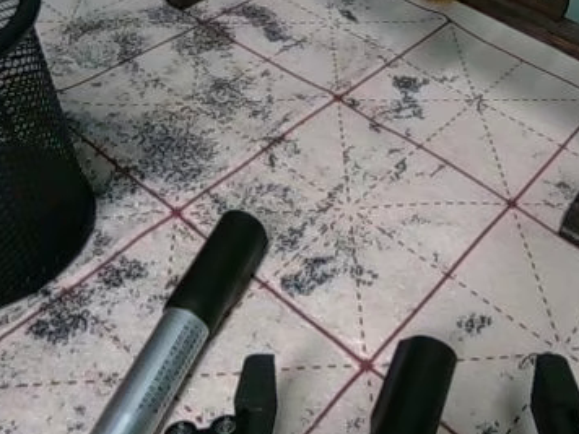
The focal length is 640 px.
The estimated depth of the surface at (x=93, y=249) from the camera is 25.1 centimeters.
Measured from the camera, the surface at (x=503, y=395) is 20.9 centimeters away.
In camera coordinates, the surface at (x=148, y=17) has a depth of 35.2 centimeters.
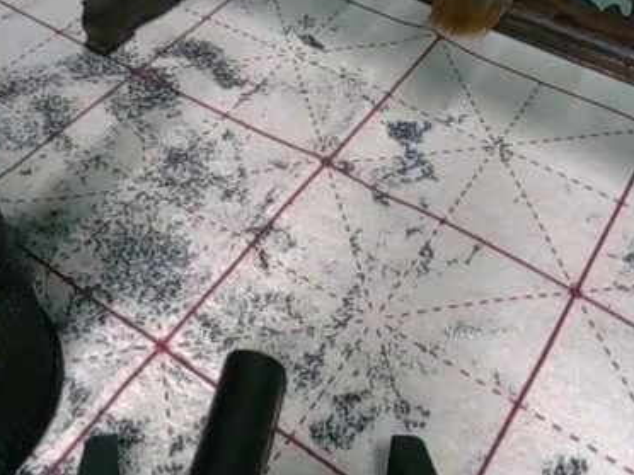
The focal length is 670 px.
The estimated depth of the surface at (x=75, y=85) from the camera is 27.6 centimeters.
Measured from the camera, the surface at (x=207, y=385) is 20.0 centimeters away.
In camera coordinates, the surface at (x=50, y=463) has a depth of 18.0 centimeters.
